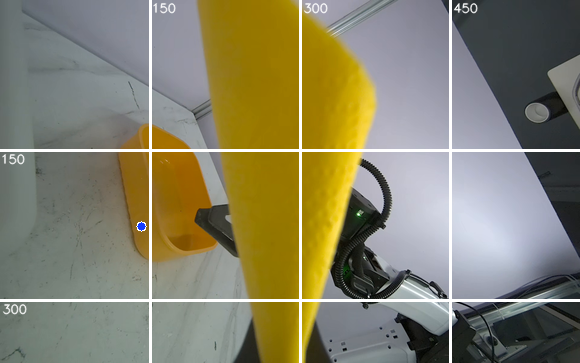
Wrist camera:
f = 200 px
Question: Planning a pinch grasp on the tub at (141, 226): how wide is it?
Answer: Just about 16.2 centimetres.

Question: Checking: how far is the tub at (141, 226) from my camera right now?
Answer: Looks like 32.3 centimetres.

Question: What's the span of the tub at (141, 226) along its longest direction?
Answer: Approximately 24.2 centimetres.

